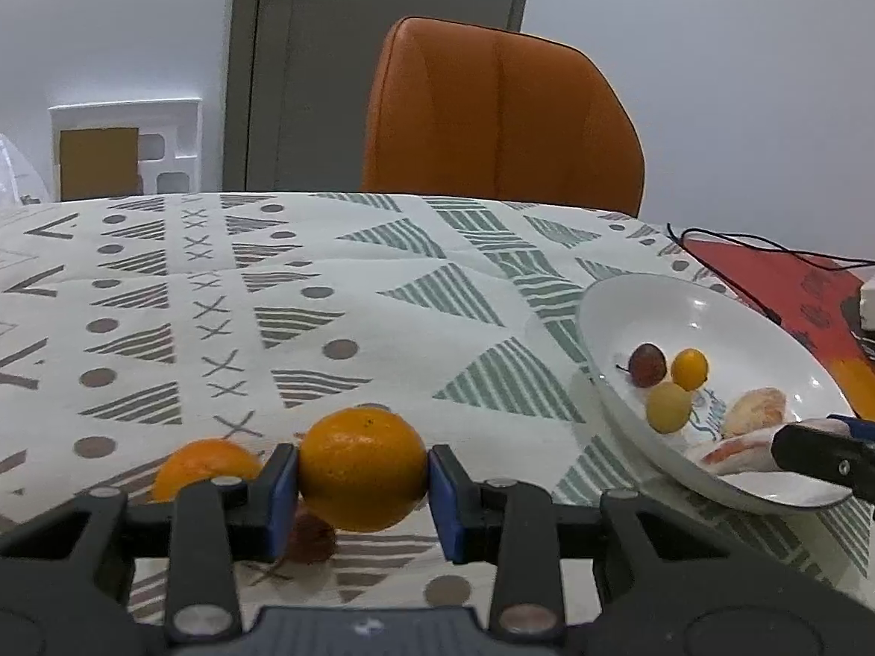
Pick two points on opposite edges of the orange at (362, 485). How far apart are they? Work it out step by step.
True size ≈ 3.3 cm
Edges: (362, 408), (362, 531)
Apparent size = 531 - 408 = 123 px
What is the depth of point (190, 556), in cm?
7.3
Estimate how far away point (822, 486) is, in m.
0.21
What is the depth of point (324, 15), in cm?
139.3
